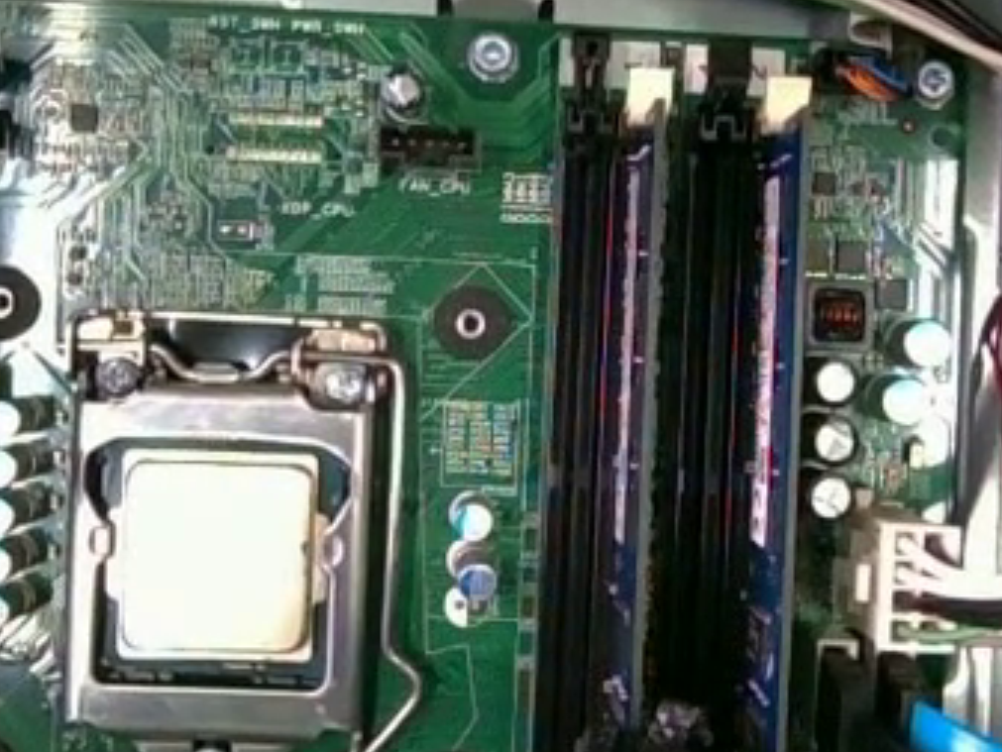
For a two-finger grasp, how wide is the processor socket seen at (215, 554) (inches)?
About 1.2 in, judging by the image.
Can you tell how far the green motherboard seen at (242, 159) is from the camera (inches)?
About 7.5 in.
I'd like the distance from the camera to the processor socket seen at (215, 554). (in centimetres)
About 18.3 cm.
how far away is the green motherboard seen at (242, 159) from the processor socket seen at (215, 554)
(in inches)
Straight line: 2.5 in.
